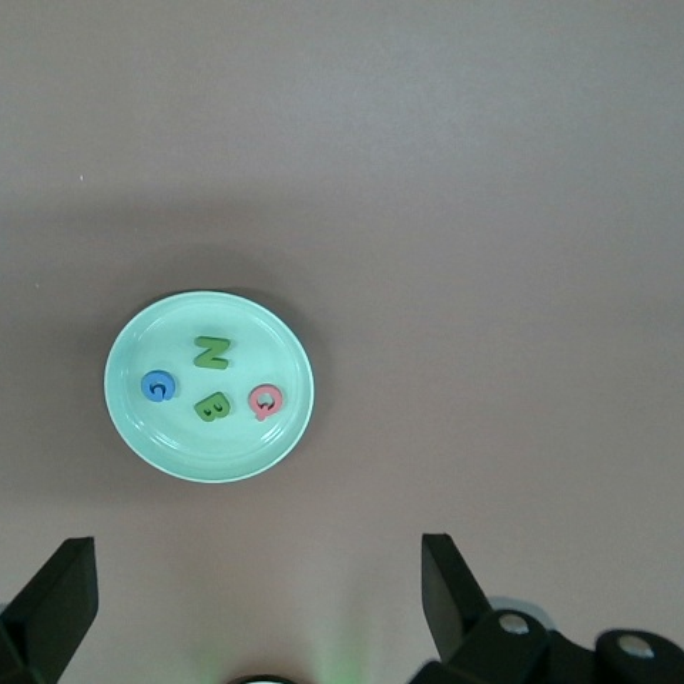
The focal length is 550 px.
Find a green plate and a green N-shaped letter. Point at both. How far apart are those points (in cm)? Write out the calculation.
Green plate: at (208, 376), depth ≈ 54.4 cm
Green N-shaped letter: at (214, 345), depth ≈ 52.9 cm
Difference in the image plane ≈ 3.2 cm
Depth difference = 54.4 - 52.9 = 1.5 cm
Straight-line distance = √(difference in the image plane² + depth difference²) = √(3.2² + 1.5²) = 3.5 cm
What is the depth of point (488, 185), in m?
0.49
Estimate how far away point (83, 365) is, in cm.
54.2
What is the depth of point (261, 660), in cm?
67.0
